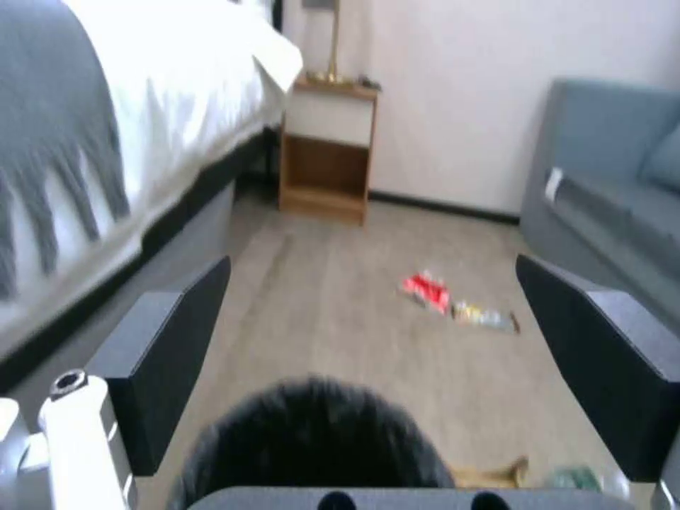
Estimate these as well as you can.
The 3D distance between the surface at column 196, row 97 and the surface at column 140, row 208 comes to 0.26 m.
The surface at column 446, row 135 sits 1.76 m from the camera.
Seen from the camera, the black bag @ column 312, row 433 lies at a depth of 0.40 m.
For the surface at column 237, row 201 versus the surface at column 140, row 208, the deeper object is the surface at column 237, row 201.
The camera is separated from the surface at column 259, row 116 by 1.21 m.
Measured from the camera, the surface at column 196, row 97 is 0.73 m away.
